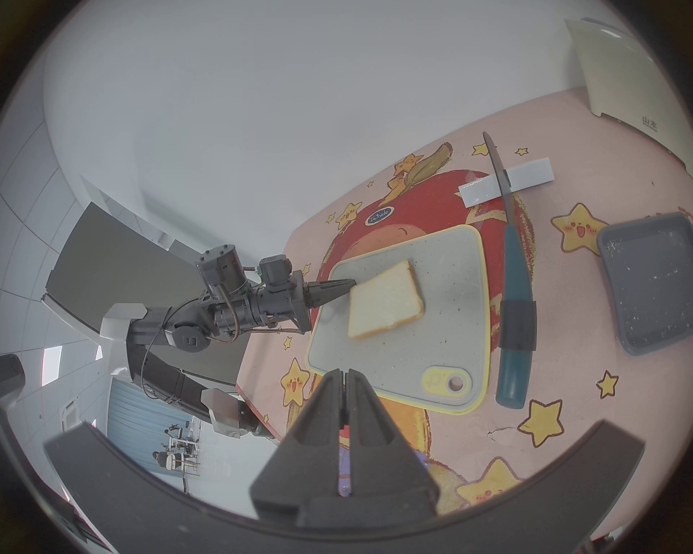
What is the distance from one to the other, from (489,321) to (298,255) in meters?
0.493

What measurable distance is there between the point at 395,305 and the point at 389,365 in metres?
0.067

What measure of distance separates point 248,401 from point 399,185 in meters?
0.592

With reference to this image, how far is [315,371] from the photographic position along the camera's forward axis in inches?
10.38

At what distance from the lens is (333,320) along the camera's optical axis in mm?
292

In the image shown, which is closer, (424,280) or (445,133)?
(424,280)

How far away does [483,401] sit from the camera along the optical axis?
0.111 metres

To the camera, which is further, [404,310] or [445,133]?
[445,133]

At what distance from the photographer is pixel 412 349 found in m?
0.179

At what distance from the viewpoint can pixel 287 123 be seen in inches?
13.73

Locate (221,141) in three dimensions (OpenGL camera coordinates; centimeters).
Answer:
(-35.7, 38.6, -39.9)

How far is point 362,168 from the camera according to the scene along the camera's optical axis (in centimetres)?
42.9

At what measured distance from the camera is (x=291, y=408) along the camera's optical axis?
0.263 metres

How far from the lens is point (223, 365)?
2.417 ft

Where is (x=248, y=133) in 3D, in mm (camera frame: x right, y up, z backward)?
(-253, 372, -379)

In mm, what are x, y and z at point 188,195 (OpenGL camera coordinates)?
(-682, 351, -623)

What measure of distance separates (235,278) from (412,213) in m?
0.275

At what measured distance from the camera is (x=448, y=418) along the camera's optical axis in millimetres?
124

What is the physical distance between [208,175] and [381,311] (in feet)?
2.383

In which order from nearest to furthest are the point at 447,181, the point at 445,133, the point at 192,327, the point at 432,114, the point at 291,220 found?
the point at 192,327 → the point at 447,181 → the point at 432,114 → the point at 445,133 → the point at 291,220

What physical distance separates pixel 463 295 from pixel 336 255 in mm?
263

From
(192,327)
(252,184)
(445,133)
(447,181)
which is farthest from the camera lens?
(252,184)

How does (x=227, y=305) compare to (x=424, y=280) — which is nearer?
(x=424, y=280)
